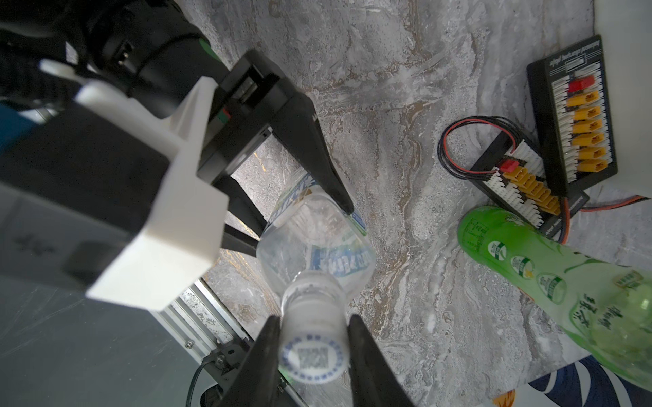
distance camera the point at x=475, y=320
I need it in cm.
35.0 cm
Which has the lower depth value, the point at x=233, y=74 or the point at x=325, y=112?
the point at x=233, y=74
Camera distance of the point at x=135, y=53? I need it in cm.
10.7 cm
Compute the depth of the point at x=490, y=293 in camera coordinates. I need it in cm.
33.7 cm
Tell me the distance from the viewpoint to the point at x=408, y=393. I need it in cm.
38.6 cm
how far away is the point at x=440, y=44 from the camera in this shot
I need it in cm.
24.2 cm
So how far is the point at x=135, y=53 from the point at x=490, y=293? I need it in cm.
45.7 cm
